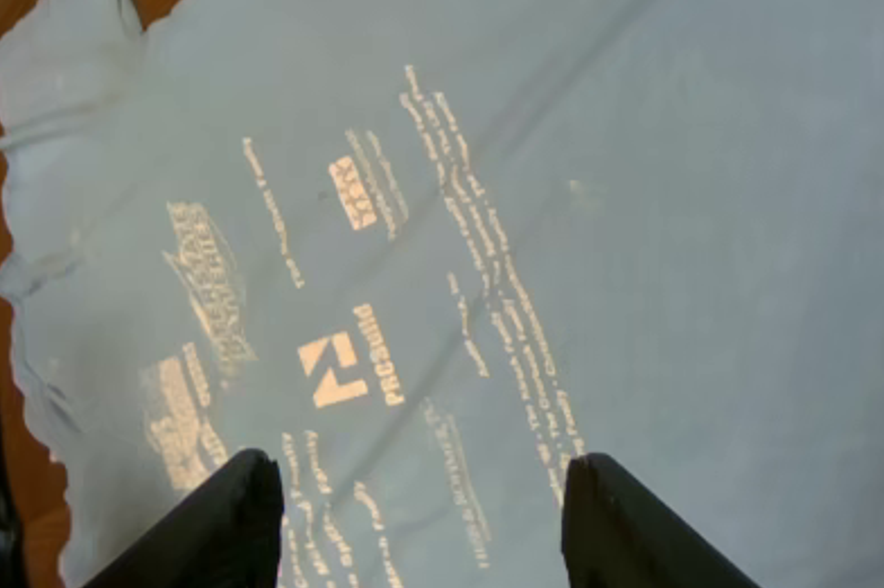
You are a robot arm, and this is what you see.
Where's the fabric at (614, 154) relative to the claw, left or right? right
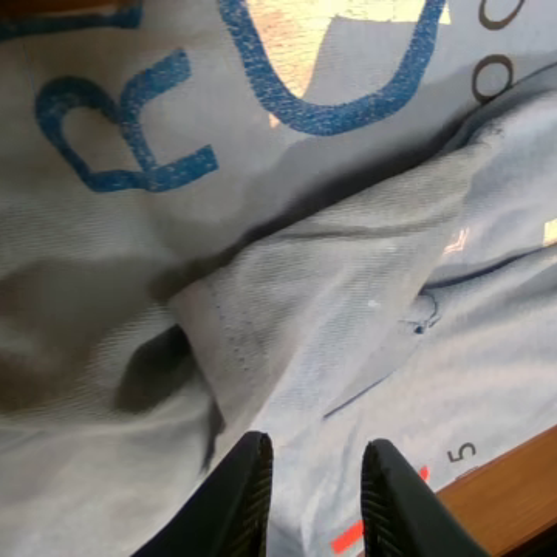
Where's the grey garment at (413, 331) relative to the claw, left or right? right
